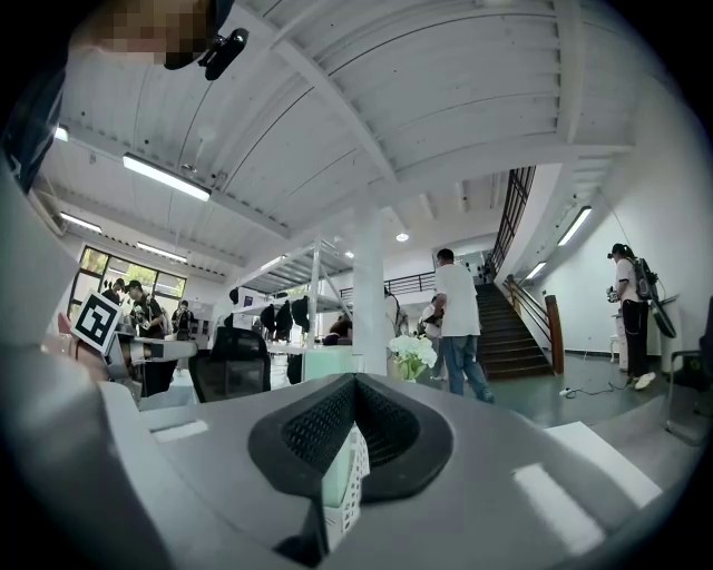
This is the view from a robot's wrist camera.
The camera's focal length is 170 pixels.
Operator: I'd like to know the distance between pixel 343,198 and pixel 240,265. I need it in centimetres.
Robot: 310
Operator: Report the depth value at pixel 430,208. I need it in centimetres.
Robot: 627
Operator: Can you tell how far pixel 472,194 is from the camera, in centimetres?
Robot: 509
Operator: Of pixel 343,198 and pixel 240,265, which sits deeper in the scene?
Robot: pixel 240,265
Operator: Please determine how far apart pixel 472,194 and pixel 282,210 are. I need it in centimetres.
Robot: 662
